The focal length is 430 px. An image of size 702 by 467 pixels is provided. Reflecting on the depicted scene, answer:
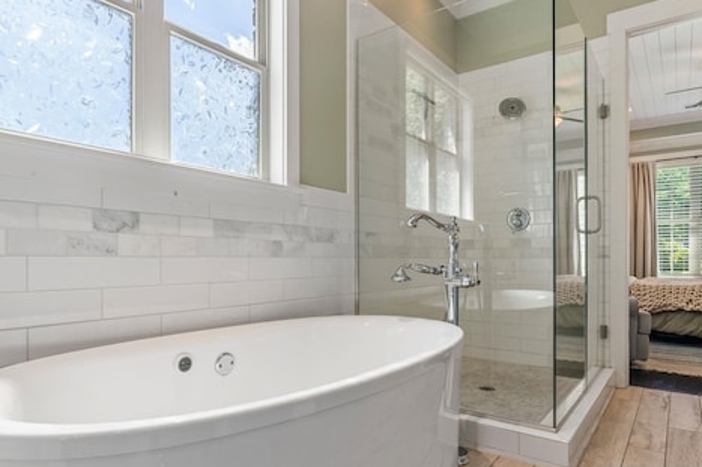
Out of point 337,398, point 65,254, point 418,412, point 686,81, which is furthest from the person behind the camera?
point 686,81

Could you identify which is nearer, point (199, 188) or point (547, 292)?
point (199, 188)

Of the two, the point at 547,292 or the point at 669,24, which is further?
the point at 669,24

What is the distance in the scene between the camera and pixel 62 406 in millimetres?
1073

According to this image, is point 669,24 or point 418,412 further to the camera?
point 669,24

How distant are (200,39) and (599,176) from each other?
8.32 ft

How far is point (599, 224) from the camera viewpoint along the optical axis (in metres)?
2.68

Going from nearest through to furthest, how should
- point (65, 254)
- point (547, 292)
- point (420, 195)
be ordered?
point (65, 254)
point (547, 292)
point (420, 195)

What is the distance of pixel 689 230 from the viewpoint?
5.93 meters

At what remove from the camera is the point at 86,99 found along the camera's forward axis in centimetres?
150

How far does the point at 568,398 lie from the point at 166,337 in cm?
180

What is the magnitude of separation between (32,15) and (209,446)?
146cm

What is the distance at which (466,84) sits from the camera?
10.1 feet

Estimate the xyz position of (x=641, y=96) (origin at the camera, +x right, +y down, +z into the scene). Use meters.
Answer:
(3.46, -1.61, 5.12)

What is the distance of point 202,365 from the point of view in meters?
1.41

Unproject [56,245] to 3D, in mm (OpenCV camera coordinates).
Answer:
(-892, 40, 1315)

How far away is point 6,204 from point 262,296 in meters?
0.97

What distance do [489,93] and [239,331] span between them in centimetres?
236

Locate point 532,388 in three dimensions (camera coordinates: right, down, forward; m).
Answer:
(0.95, 0.81, 2.15)

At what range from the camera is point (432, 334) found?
5.48ft

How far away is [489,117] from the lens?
2949 mm

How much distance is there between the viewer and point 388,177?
2648 mm

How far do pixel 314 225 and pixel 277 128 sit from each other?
0.51 metres
